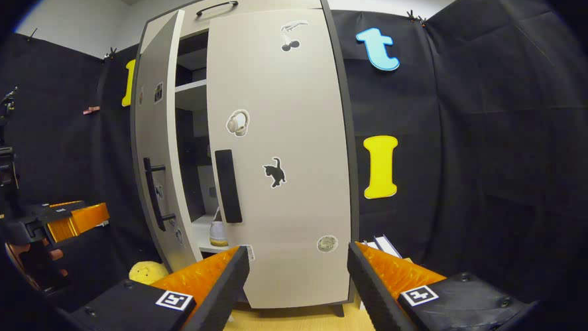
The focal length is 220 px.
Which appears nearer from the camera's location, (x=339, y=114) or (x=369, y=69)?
(x=339, y=114)

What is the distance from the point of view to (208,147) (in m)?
0.729

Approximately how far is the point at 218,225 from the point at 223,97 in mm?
351

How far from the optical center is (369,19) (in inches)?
32.98

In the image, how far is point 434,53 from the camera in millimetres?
814

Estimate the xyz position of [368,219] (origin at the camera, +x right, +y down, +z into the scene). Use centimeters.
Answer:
(35.7, 29.8, 95.3)

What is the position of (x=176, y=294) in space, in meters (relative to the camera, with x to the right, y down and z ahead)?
(-0.054, 0.070, 0.070)

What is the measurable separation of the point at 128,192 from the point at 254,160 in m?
0.931

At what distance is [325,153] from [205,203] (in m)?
0.578

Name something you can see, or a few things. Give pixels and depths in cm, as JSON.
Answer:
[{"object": "shoe cabinet", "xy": [265, 0], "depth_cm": 35.8}, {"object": "yellow plush toy", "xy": [148, 272], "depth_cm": 62.0}, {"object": "white shoe", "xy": [217, 232], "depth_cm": 49.1}]

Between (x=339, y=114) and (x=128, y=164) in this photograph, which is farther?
(x=128, y=164)

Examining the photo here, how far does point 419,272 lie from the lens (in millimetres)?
86

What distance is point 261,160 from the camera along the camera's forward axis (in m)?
0.385

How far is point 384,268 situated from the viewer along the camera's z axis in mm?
103

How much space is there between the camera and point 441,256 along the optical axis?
2.780 feet

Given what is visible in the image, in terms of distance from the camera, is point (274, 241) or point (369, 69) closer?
point (274, 241)

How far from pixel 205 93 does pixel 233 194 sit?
0.336 m

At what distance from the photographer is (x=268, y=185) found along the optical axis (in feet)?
1.283
